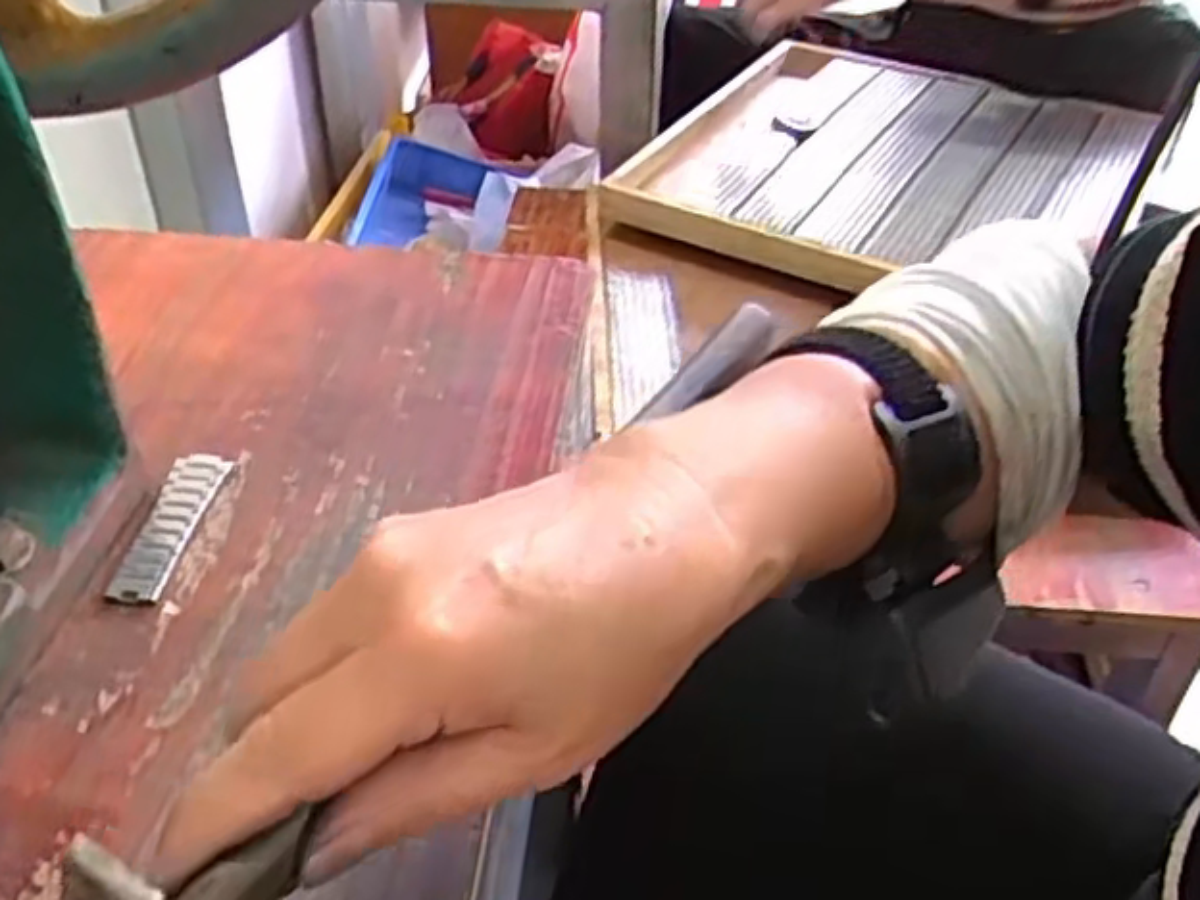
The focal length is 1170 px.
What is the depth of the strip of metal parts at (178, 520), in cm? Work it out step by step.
Endpoints: (211, 454), (125, 605)
Actual size ≈ 6.2 cm
Size in pixels = sqrt((211 - 125)^2 + (605 - 454)^2) = 174 px
Depth = focal length * actual size / size in pixels = 1170 * 6.2 / 174 = 41.7 cm
